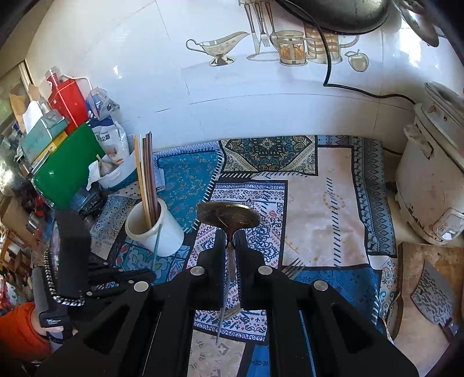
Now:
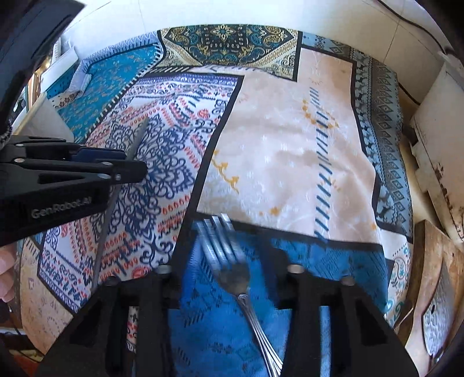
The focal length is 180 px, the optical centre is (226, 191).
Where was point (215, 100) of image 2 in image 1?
[276, 203]
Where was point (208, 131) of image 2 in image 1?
[279, 225]
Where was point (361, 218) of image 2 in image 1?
[356, 253]
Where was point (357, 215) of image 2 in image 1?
[354, 252]
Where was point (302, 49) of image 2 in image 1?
[318, 148]
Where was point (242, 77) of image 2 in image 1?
[286, 181]
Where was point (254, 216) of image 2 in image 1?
[307, 263]
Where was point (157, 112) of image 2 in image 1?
hidden
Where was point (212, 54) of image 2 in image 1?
[261, 159]
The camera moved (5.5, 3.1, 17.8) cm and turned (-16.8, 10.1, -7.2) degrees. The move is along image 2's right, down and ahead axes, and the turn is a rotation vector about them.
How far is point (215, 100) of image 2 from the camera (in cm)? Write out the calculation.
Match in image 1: (276, 203)
Lens distortion: too large to triangulate
Estimated depth ~ 18.8 cm
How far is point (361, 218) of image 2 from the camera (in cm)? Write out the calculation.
Match in image 1: (356, 253)
Lens distortion: too large to triangulate
Estimated depth ~ 12.1 cm
